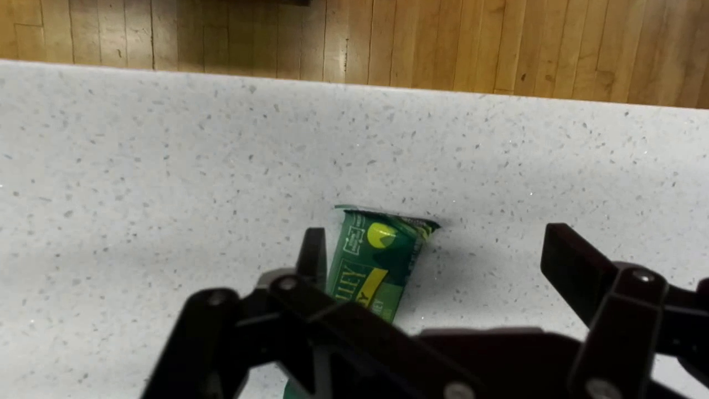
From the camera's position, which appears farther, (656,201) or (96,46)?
(96,46)

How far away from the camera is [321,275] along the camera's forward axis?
0.421 ft

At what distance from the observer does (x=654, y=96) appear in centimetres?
120.9

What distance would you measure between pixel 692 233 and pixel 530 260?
11.2 centimetres

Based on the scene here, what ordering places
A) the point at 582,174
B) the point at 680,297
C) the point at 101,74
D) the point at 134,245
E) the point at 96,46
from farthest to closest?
the point at 96,46
the point at 582,174
the point at 134,245
the point at 101,74
the point at 680,297

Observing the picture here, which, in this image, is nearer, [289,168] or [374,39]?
[289,168]

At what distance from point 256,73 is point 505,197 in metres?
0.91

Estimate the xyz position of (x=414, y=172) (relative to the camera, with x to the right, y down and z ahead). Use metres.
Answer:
(0.031, -0.013, 0.225)

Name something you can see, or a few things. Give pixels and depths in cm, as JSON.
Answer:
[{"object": "bar", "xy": [374, 261], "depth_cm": 21.0}]

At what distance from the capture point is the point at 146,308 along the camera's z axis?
0.22 metres

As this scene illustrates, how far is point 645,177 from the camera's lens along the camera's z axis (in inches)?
9.72

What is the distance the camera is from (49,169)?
0.650 ft

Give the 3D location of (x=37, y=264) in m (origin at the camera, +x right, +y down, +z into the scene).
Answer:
(-0.164, 0.036, 0.207)

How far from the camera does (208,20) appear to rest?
0.97 metres

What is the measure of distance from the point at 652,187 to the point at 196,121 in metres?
0.27

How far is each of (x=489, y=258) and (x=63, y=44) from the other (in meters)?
1.11

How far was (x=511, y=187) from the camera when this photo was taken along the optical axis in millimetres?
236

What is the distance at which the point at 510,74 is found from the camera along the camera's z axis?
3.671ft
